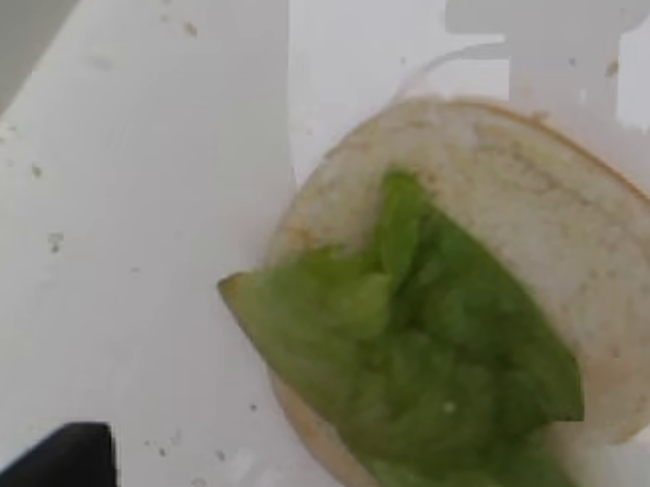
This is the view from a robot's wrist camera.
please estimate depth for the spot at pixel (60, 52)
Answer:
21.8 centimetres.
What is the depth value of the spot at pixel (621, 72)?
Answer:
19.1 centimetres.
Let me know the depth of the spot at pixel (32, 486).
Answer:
10.2 centimetres.
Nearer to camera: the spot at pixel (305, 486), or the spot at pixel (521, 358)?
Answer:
The spot at pixel (521, 358).
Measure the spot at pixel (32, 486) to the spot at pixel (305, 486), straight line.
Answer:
13.5 centimetres.
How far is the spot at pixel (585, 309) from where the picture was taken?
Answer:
19.2 centimetres.
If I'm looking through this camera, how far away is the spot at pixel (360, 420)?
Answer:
19.0 centimetres.
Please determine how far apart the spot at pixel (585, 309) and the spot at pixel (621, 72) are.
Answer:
4.8 centimetres.
